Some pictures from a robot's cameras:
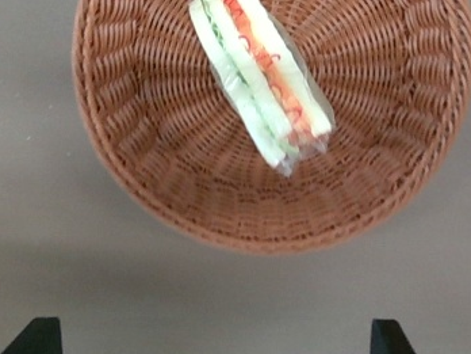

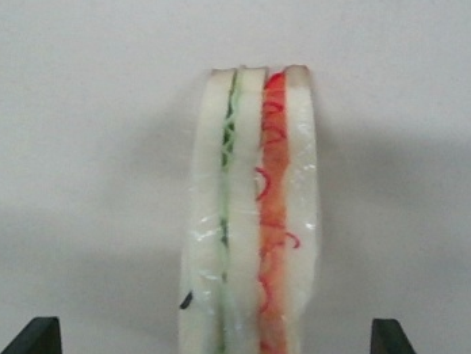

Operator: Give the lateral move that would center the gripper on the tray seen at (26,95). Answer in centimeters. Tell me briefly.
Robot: It's 9.9 centimetres to the left.
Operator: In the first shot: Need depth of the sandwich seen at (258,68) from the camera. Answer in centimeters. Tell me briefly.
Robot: Its depth is about 34.2 centimetres.
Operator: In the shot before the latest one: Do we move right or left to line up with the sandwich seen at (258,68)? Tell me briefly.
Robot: It's right for the sandwich seen at (258,68).
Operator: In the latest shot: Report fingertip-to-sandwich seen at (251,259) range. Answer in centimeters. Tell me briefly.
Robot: 4.0 centimetres away.
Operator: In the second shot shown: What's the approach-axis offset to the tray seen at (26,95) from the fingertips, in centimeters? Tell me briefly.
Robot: About 9.9 centimetres along the axis.
